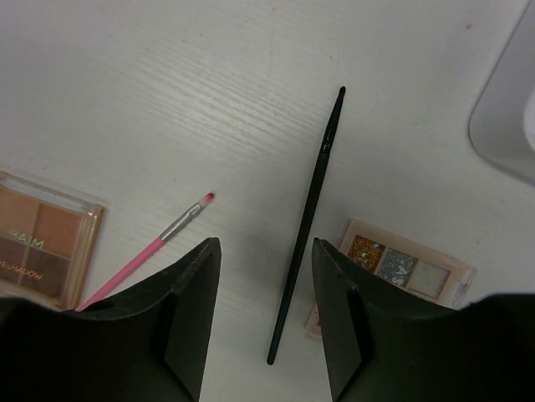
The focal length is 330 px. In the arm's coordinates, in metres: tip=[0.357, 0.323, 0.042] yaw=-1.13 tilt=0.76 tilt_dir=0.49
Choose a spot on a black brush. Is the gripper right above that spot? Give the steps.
Black brush: pixel (308, 222)
Where the gripper would land: (268, 230)
Gap right in the image ≈ 0.021 m
Gap up in the image ≈ 0.005 m
Image right, in the arm's axes = (cos(yaw), sin(yaw)) = (cos(-1.13), sin(-1.13)) = (0.427, -0.904)
Image up, in the arm's axes = (-sin(yaw), cos(yaw)) = (0.904, 0.427)
Move = gap right × image right + gap up × image up = 0.021 × (0.427, -0.904) + 0.005 × (0.904, 0.427) = (0.013, -0.017) m
Target = tip + move = (0.357, 0.323) + (0.013, -0.017) = (0.370, 0.306) m
Distance to move = √(0.013² + (-0.017)²) = 0.021 m
Lined up (within 0.02 m)? 0.021 ≥ 0.02, so no
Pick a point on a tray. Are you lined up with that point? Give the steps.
Tray: pixel (506, 110)
Where the gripper would land: (268, 230)
Gap right in the image ≈ 0.108 m
Gap up in the image ≈ 0.060 m
Image right, in the arm's axes = (cos(yaw), sin(yaw)) = (cos(-1.13), sin(-1.13)) = (0.427, -0.904)
Image up, in the arm's axes = (-sin(yaw), cos(yaw)) = (0.904, 0.427)
Move = gap right × image right + gap up × image up = 0.108 × (0.427, -0.904) + 0.060 × (0.904, 0.427) = (0.100, -0.072) m
Target = tip + move = (0.357, 0.323) + (0.100, -0.072) = (0.457, 0.251) m
Distance to move = √(0.100² + (-0.072)²) = 0.123 m
Lined up (within 0.02 m)? 0.123 ≥ 0.02, so no
